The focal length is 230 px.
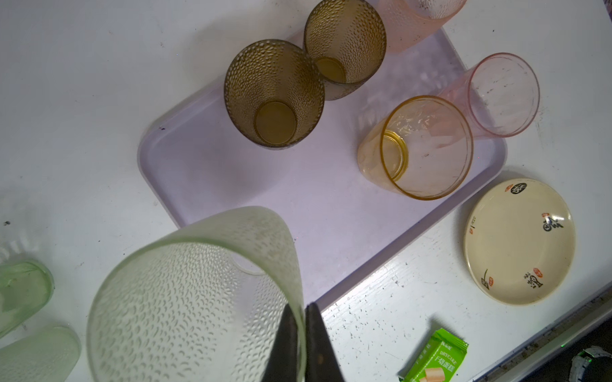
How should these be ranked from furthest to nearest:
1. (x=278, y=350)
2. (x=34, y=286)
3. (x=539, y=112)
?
(x=539, y=112), (x=34, y=286), (x=278, y=350)

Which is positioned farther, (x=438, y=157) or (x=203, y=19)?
(x=203, y=19)

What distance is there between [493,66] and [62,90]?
1.497 feet

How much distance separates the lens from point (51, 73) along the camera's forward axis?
0.240 metres

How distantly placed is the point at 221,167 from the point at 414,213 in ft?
0.792

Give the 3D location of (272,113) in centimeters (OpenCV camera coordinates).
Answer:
(-3.9, -8.4, 26.2)

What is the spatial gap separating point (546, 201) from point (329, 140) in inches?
11.52

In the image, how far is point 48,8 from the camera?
9.29 inches

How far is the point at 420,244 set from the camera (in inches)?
11.77

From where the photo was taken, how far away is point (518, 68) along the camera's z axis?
22.2 centimetres

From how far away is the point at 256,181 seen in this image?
0.879 ft

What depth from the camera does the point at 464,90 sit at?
0.697 ft

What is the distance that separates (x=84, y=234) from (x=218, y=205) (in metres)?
0.151

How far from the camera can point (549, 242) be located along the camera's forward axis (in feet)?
1.026

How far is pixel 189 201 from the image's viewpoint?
0.260m

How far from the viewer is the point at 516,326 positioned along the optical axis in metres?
0.322

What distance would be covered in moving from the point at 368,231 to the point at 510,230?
7.62 inches

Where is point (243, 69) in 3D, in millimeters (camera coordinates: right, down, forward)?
(-51, -91, 179)

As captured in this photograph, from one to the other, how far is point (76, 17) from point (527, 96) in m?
0.480

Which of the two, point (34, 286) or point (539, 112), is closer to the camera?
point (34, 286)

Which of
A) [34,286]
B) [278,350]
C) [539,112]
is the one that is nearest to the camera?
[278,350]

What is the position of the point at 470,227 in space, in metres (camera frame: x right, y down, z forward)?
(0.206, 0.043, 0.295)
